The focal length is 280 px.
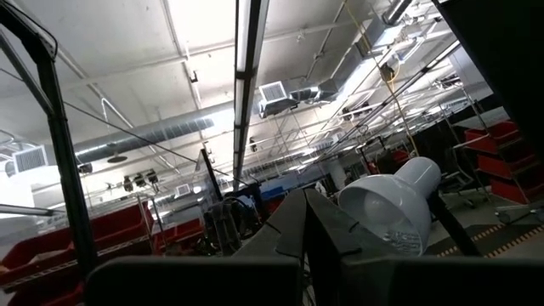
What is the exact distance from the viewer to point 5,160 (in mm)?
3175

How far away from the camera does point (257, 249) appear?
62mm

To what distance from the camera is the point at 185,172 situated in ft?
16.496

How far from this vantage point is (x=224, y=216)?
583 mm

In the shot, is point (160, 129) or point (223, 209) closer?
point (223, 209)

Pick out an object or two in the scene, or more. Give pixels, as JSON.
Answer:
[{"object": "lamp", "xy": [394, 208]}]

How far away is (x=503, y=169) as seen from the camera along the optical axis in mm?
3521

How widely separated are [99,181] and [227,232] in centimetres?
480.7

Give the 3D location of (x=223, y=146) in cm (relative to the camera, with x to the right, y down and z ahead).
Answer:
(-88.3, -14.3, 481.6)

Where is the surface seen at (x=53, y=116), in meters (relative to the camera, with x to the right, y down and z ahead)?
(-0.632, -0.109, 0.779)

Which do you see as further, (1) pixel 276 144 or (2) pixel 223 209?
(1) pixel 276 144

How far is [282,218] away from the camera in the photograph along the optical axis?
7.7cm

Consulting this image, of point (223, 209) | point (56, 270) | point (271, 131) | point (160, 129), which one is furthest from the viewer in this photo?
point (271, 131)

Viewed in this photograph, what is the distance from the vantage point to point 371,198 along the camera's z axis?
405 mm

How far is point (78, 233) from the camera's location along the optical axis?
0.704 m

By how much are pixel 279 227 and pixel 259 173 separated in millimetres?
5006

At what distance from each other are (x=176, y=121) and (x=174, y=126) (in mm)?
58

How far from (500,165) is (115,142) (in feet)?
15.985
